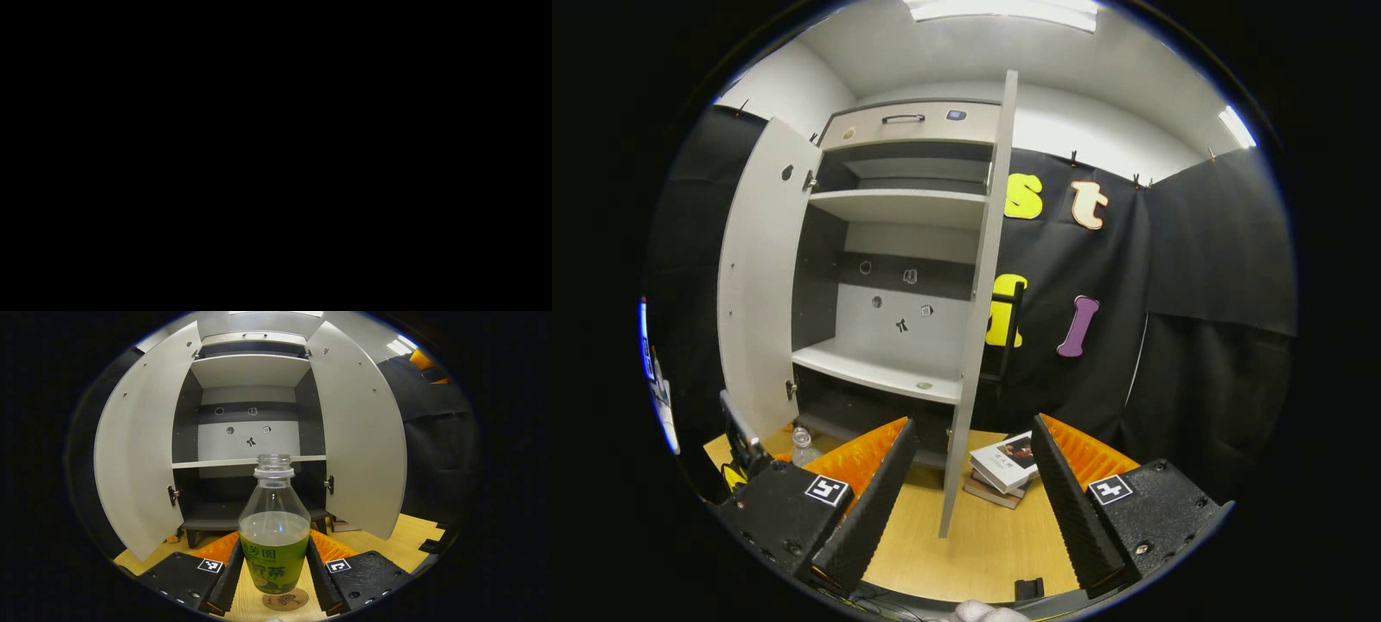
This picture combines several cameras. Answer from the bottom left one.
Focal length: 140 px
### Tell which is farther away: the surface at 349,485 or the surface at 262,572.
the surface at 349,485

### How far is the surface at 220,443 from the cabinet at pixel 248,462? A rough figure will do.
32 centimeters

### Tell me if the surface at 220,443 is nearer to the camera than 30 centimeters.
no

